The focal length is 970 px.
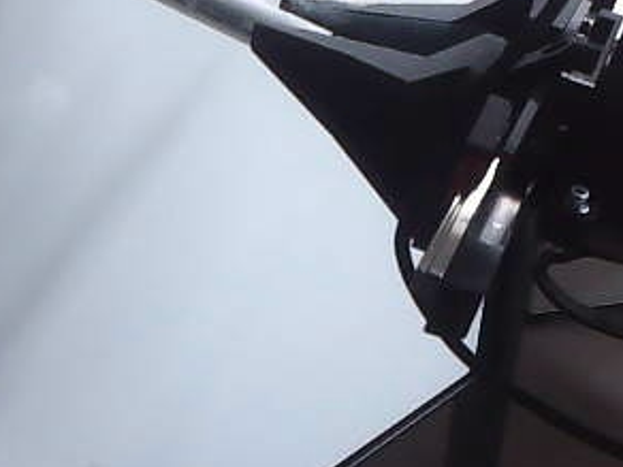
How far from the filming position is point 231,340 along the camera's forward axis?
52.3cm

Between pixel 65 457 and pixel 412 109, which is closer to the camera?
pixel 412 109

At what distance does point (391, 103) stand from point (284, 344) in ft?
0.994

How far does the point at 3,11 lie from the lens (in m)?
0.343

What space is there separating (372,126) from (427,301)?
0.068 m

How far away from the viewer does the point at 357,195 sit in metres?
0.548

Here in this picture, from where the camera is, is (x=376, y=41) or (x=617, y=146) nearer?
(x=617, y=146)

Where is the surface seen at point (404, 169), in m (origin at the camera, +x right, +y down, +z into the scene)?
(0.027, -0.019, 0.283)

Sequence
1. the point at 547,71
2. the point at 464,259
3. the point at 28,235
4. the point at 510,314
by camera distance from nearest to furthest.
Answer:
1. the point at 464,259
2. the point at 547,71
3. the point at 28,235
4. the point at 510,314

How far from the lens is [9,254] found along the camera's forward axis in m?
0.392

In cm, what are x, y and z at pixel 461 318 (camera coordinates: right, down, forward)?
(3.6, 2.0, 23.5)

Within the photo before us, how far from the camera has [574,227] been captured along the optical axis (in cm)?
26.3

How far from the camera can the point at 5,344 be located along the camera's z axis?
1.346 ft

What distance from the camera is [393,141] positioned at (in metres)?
0.281

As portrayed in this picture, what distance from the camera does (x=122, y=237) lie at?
43.3 cm

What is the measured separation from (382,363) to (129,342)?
23.1cm

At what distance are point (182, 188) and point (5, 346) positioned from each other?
10.5 cm

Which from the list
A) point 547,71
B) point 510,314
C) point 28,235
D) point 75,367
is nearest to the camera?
point 547,71

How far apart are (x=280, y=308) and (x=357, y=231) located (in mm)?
65

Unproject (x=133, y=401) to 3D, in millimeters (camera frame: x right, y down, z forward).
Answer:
(-89, 84, 486)

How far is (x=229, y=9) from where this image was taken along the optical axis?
0.982 ft

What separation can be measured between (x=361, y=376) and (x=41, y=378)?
0.255 metres
